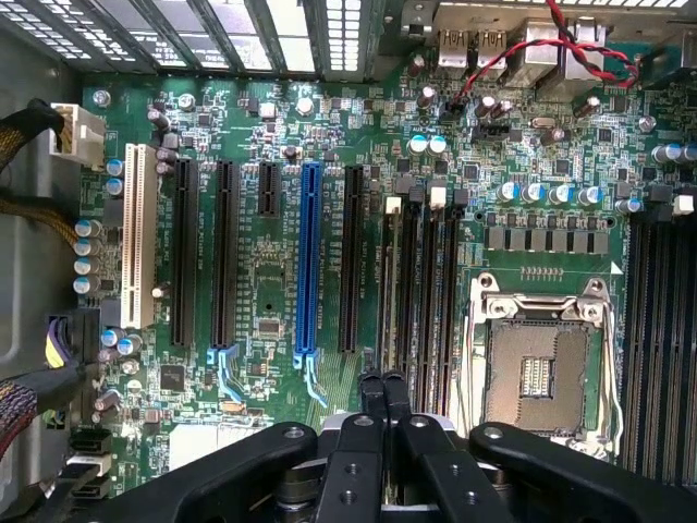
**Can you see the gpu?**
No.

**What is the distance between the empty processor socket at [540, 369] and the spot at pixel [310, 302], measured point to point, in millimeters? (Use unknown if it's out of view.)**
119

